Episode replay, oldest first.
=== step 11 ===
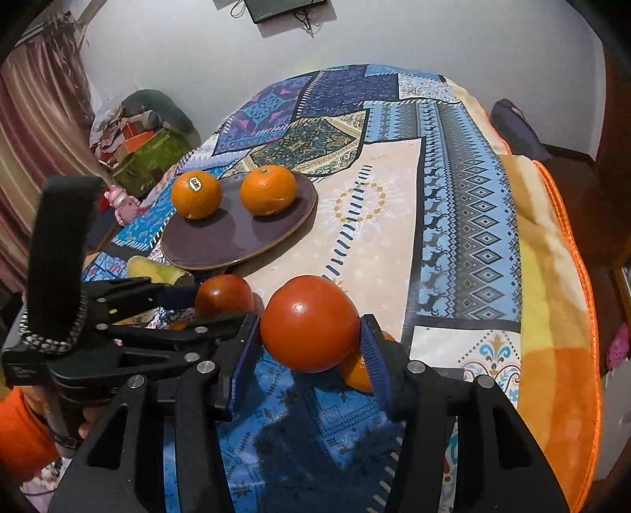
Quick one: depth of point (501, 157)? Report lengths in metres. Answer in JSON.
{"answer_m": 0.165}
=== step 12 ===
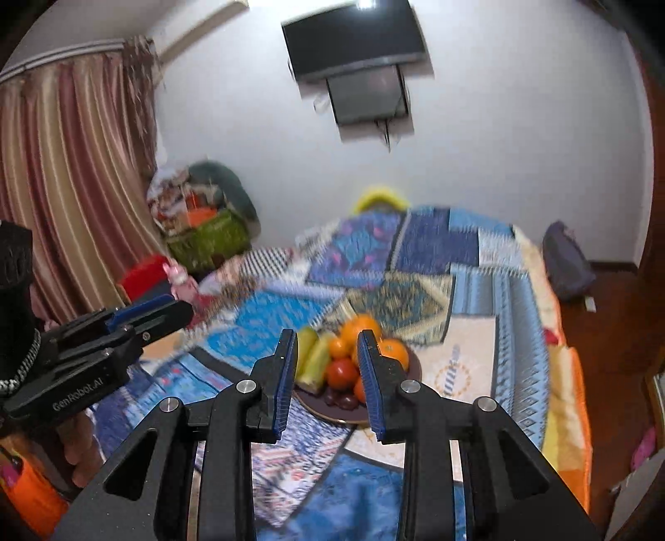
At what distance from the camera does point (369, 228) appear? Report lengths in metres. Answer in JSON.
{"answer_m": 0.705}
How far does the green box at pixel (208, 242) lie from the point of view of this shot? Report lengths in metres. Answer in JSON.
{"answer_m": 1.519}
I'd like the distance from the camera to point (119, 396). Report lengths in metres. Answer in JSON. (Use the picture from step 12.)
{"answer_m": 0.368}
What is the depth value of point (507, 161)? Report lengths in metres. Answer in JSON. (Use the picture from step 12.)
{"answer_m": 1.045}
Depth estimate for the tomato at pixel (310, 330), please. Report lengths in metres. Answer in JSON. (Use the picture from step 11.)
{"answer_m": 0.100}
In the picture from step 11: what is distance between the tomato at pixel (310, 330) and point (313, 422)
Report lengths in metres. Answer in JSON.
{"answer_m": 0.076}
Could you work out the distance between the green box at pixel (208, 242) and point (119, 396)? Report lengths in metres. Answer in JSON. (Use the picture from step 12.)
{"answer_m": 1.280}
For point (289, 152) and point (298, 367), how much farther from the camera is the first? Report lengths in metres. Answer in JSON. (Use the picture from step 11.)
{"answer_m": 0.285}
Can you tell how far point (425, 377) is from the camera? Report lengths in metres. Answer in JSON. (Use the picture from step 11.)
{"answer_m": 0.069}
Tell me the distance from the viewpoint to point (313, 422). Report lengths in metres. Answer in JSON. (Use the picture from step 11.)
{"answer_m": 0.128}
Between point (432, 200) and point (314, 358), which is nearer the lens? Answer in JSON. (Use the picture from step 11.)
{"answer": "point (314, 358)"}
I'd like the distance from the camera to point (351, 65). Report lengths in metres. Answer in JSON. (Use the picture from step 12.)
{"answer_m": 1.000}
